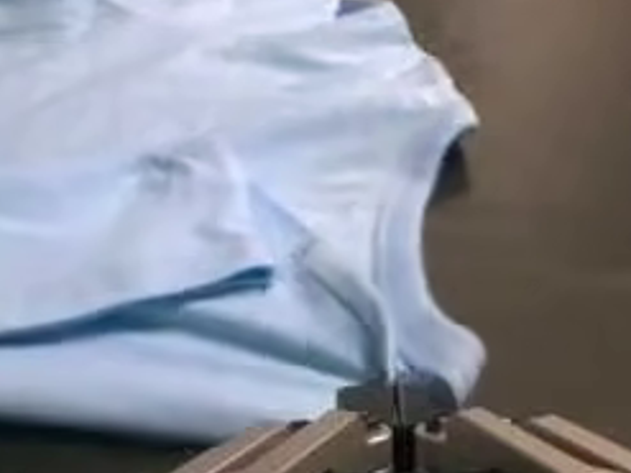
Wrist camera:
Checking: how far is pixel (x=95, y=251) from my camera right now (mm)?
276 millimetres.
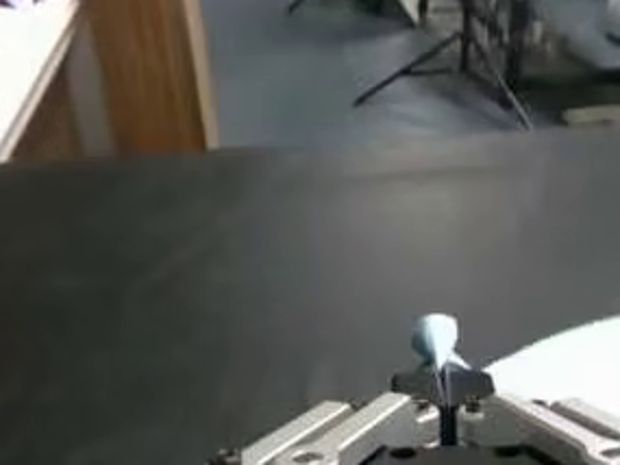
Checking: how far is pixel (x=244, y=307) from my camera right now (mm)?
369 millimetres.
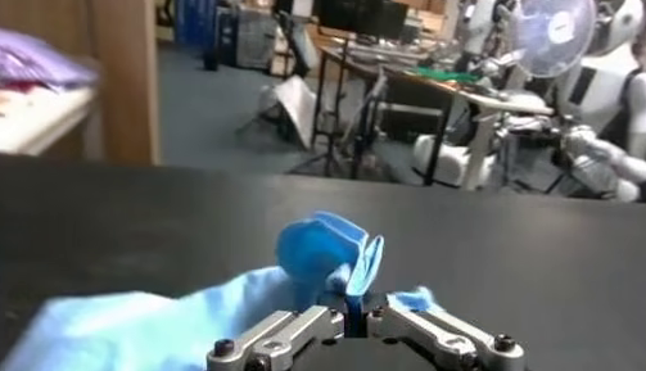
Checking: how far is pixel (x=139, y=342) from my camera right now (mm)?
271 millimetres.
